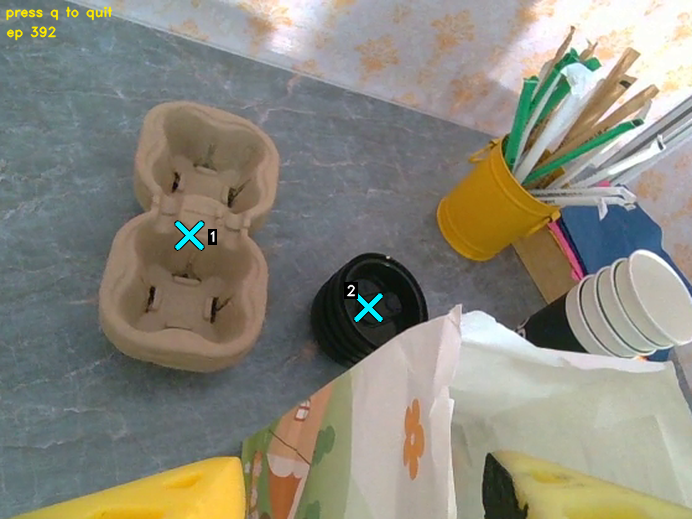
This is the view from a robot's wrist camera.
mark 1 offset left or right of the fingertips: Left 12 cm
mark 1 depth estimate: 35 cm
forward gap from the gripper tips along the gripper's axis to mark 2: 30 cm
